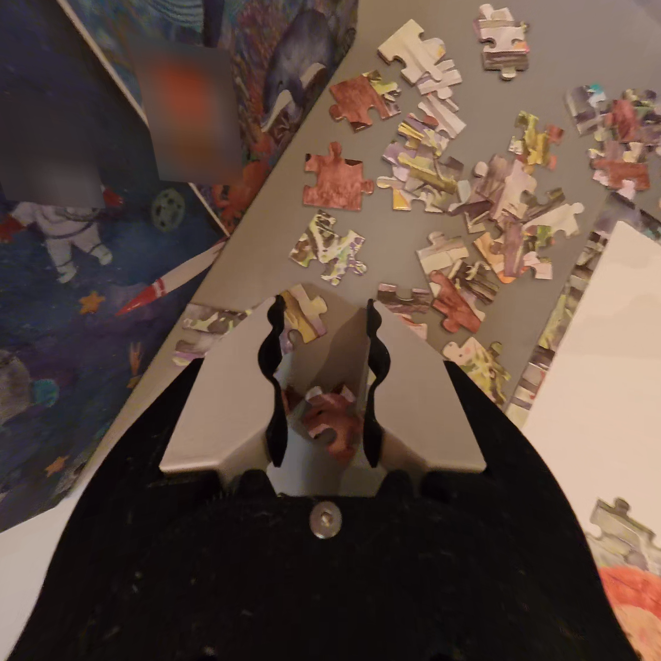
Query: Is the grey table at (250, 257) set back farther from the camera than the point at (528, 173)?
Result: No.
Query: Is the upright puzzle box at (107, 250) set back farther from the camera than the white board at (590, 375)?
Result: No.
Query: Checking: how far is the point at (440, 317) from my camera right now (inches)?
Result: 6.4
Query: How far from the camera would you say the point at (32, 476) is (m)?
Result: 0.106
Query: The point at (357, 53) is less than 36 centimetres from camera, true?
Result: Yes.
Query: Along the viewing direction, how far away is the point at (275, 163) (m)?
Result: 0.160
